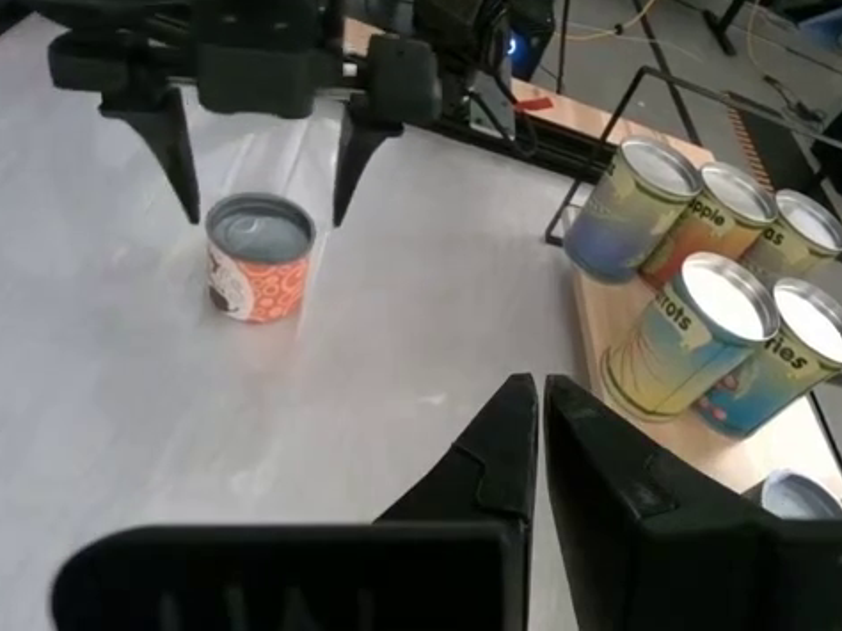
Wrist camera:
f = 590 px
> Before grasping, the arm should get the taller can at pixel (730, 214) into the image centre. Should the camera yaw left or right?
right
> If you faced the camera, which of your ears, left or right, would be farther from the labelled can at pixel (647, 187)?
right
